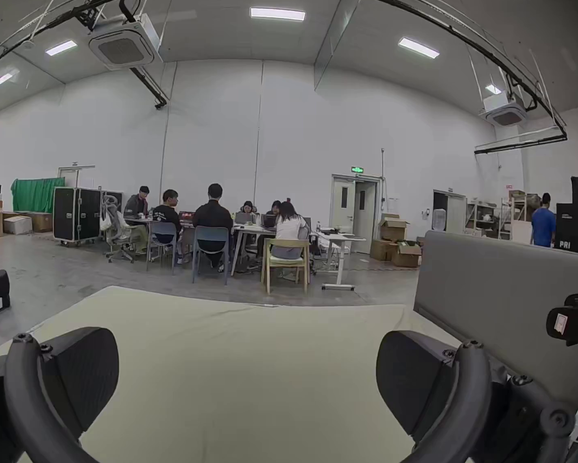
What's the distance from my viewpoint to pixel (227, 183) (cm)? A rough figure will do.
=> It's roughly 574 cm from the lens.
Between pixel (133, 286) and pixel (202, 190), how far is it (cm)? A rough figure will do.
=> Just about 374 cm.
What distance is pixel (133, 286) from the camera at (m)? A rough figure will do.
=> I'd say 2.38 m.
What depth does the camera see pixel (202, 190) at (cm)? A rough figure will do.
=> Looks like 566 cm.
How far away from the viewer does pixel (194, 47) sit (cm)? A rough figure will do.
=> Its depth is about 464 cm.
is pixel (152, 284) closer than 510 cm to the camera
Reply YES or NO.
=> YES
